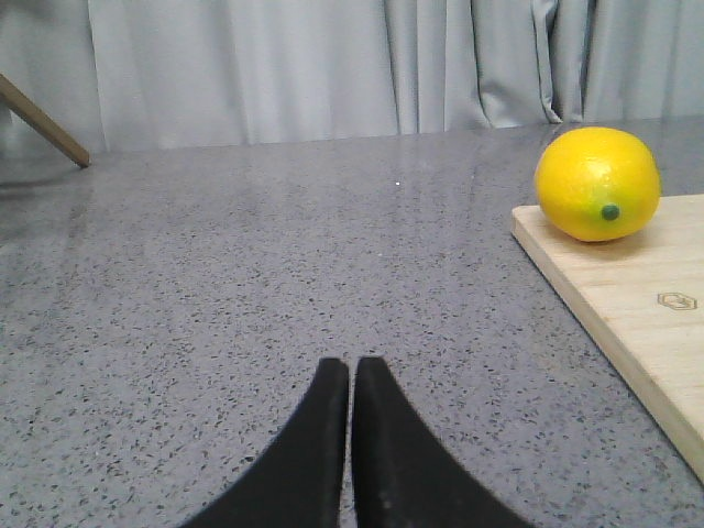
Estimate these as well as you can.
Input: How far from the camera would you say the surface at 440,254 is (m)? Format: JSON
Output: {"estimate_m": 0.369}
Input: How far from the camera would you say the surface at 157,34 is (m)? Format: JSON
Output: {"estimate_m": 0.645}
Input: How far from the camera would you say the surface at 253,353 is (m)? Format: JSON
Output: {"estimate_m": 0.277}
